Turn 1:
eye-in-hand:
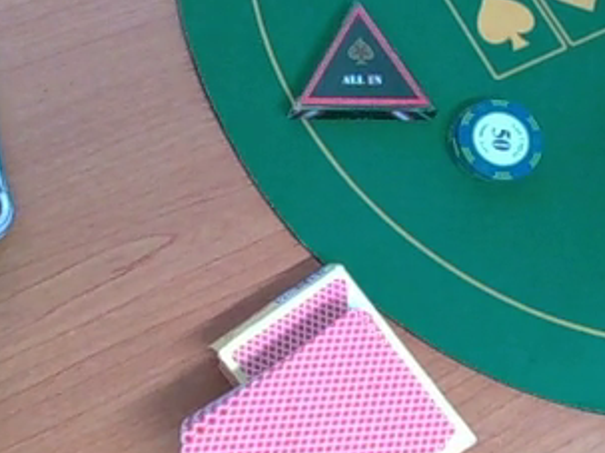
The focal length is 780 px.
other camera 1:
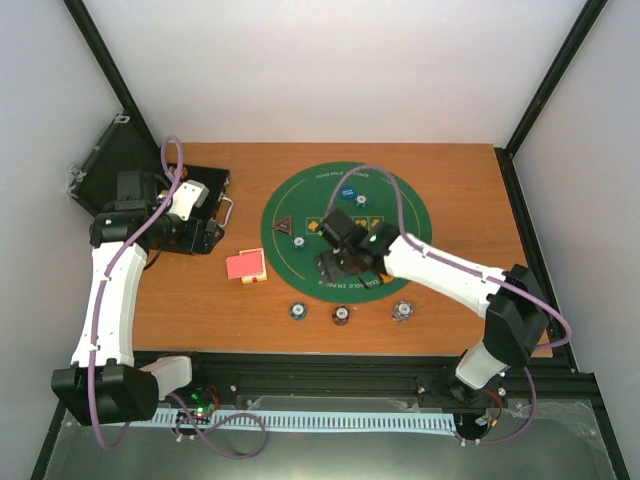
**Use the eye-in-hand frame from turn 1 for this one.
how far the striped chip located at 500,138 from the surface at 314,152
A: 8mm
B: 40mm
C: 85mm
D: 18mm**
C

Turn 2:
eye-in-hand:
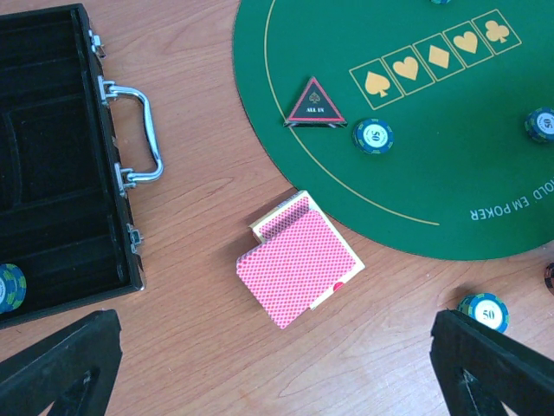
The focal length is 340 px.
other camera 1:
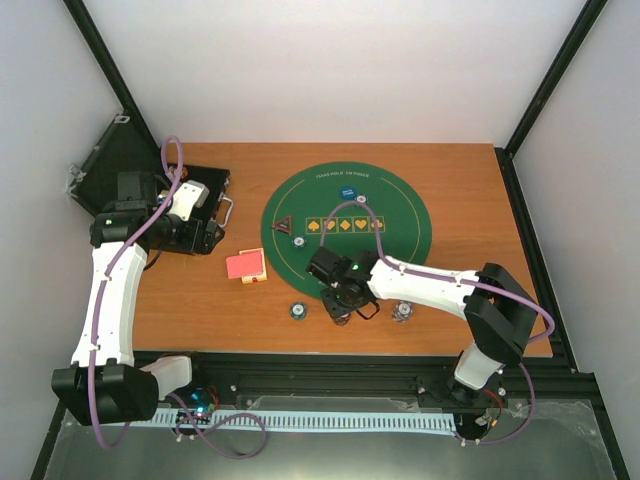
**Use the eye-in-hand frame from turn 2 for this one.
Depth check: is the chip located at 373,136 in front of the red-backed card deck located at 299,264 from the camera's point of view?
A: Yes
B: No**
B

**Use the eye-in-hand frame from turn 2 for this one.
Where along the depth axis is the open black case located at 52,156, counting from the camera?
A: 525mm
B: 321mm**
B

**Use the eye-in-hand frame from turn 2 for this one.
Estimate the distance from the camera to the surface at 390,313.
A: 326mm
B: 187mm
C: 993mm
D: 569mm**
A

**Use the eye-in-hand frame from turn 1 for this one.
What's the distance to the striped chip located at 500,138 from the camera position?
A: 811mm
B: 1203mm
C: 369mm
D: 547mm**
C

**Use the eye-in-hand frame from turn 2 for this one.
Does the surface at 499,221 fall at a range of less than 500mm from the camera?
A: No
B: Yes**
B

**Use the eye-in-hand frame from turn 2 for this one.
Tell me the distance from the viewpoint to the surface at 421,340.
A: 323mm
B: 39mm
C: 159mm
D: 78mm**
A

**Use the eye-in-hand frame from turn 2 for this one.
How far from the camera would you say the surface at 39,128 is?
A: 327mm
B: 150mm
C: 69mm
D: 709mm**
A

